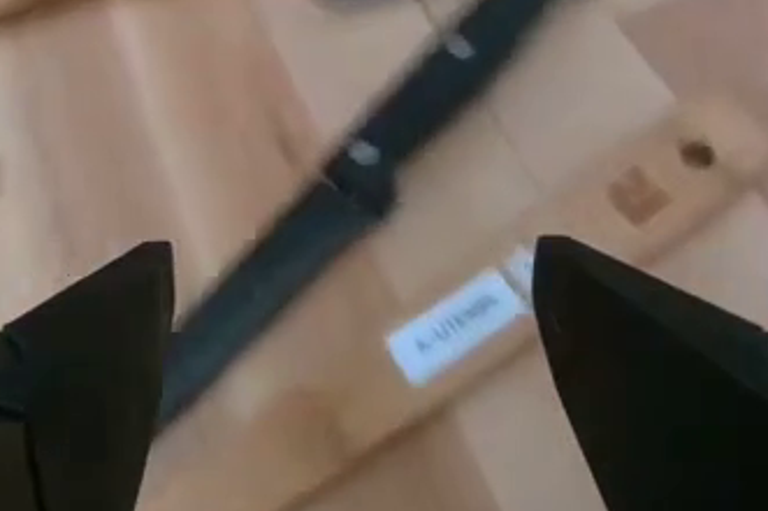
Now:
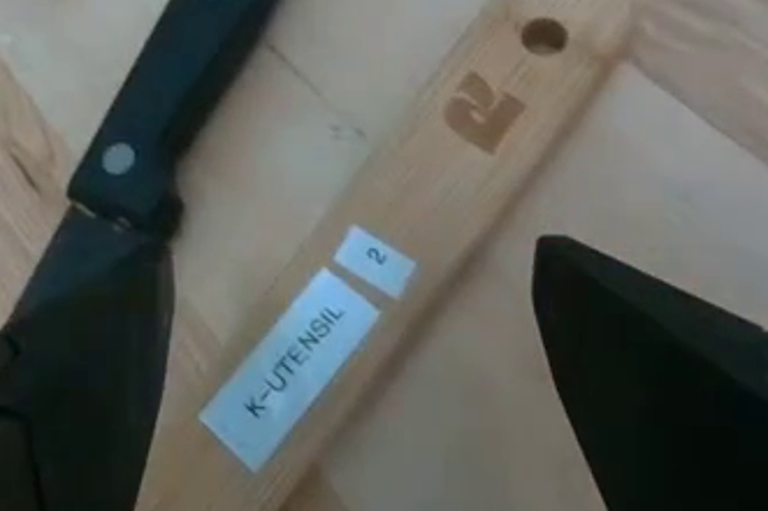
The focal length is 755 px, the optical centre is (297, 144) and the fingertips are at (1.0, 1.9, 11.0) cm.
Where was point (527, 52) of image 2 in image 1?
[682, 163]
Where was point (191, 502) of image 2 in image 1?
[363, 394]
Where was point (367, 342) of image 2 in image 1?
[511, 325]
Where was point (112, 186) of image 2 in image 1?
[356, 173]
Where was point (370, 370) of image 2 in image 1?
[511, 344]
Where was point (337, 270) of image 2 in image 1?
[501, 271]
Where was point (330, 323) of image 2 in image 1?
[487, 305]
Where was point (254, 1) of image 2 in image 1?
[479, 67]
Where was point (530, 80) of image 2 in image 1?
[679, 183]
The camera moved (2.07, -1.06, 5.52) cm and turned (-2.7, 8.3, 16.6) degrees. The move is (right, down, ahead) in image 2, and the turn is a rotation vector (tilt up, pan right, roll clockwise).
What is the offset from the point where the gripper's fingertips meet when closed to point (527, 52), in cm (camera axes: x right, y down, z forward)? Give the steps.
In image 1: (682, 163)
Lens distortion: small, but there's too little parallax to triangulate reliably
Depth by eye: about 13.8 cm
Right of the camera = (x - centre x) * depth / focal length = (527 - 297) * 13.8 / 755 = 4.2 cm
Down from the camera = (y - centre y) * depth / focal length = (52 - 144) * 13.8 / 755 = -1.7 cm
Offset = (right, down, depth) - fingertips = (4.2, -1.7, 13.8) - (1.0, 1.9, 11.0) = (3.2, -3.6, 2.8) cm
Between the fingers? no
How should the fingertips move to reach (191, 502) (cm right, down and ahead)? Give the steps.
In image 1: (363, 394)
Lens distortion: small
With the camera's turn undone = (363, 394) rotated by (2.7, -8.3, -16.6) degrees = (317, 341)
Disparity in y = 341 - 502 = -161 px
Pixels from centre = 341 - 144 = 197 px
Depth = (focal length * move down - pixels from centre * move ahead) / disparity = (755 * (-1.06) - 197 * 5.52) / (-161) = (-800.3 - 1087.44) / (-161) = -1887.74 / (-161) = 11.7 cm
Right of the camera = (x - centre x) * depth / focal length = (191 - 297) * 11.7 / 755 = -1.6 cm
Down from the camera = (y - centre y) * depth / focal length = (502 - 144) * 11.7 / 755 = 5.5 cm
Offset = (right, down, depth) - fingertips = (-1.6, 5.5, 11.7) - (1.0, 1.9, 11.0) = (-2.6, 3.6, 0.7) cm
Between the fingers? no
